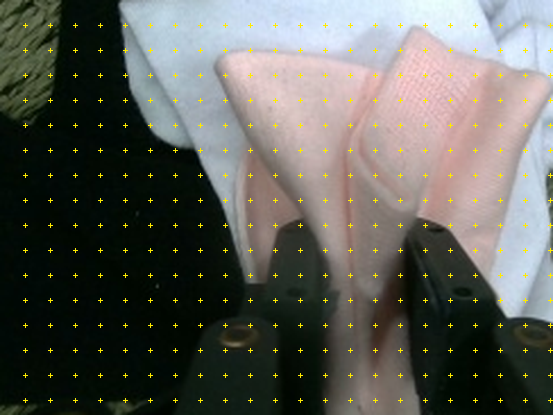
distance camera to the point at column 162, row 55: 12 centimetres
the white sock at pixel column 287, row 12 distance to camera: 12 centimetres
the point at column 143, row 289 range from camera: 13 centimetres
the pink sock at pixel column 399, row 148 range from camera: 9 centimetres
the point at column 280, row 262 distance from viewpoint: 9 centimetres
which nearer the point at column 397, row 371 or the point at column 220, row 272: the point at column 397, row 371
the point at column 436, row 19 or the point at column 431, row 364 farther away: the point at column 436, row 19
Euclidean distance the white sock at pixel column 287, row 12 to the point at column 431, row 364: 9 centimetres
